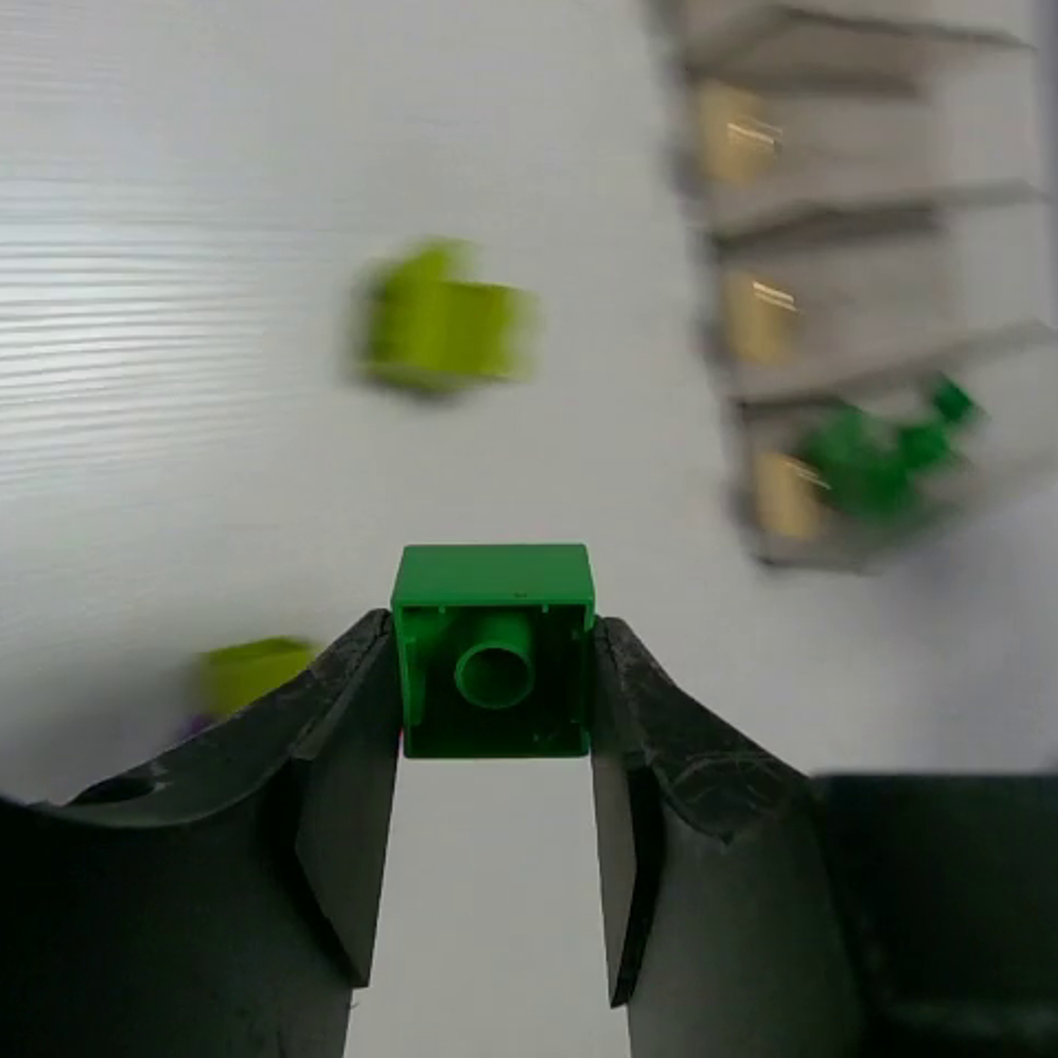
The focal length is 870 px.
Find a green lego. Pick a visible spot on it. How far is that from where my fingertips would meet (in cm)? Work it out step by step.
Where the fingertips would meet: at (496, 635), depth ≈ 14.9 cm
Green lego: at (492, 618), depth ≈ 13.9 cm
Forward = object depth − fingertip depth = 13.9 − 14.9 = -1.0 cm
Right of the fingertips ≈ 0.0 cm
Down from the fingertips ≈ -0.4 cm
Straight-line distance = √(forward² + right² + down²) = √((-1.0)² + 0.0² + (-0.4)²) = 1.1 cm
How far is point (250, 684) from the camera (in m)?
0.261
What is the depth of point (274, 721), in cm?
9.5
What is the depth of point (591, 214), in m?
0.375
